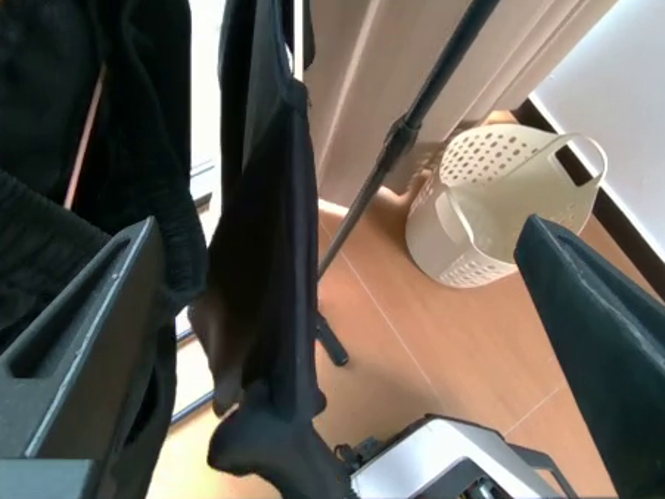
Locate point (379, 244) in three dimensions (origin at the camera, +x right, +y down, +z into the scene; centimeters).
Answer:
(13.6, -1.5, 142.6)

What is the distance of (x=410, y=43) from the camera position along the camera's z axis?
32.70 inches

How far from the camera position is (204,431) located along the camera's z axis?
3.615 feet

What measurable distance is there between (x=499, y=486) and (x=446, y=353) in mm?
412

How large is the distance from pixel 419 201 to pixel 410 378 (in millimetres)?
482

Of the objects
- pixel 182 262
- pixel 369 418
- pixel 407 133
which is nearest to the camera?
pixel 182 262

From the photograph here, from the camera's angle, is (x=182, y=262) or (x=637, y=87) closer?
(x=182, y=262)

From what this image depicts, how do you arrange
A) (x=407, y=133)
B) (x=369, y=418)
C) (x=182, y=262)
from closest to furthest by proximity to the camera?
(x=182, y=262), (x=407, y=133), (x=369, y=418)

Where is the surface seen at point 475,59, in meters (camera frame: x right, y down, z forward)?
(0.285, -0.381, 0.970)

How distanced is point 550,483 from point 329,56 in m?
1.029

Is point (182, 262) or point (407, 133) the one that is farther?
point (407, 133)

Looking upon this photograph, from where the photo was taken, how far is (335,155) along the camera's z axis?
1101mm

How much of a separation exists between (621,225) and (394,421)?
97.1 centimetres

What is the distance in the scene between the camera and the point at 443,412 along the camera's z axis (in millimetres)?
1270

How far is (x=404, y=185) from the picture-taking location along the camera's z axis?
1.425 meters

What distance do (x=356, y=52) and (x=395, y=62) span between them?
12.6cm

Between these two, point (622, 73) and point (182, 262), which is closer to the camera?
point (182, 262)

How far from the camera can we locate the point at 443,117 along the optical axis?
3.791 ft

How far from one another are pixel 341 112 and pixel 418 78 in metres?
0.164

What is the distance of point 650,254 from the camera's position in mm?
1509

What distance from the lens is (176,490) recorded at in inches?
40.92

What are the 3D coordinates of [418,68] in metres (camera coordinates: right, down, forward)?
(0.159, -0.341, 0.907)

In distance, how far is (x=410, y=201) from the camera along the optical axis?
1.495m
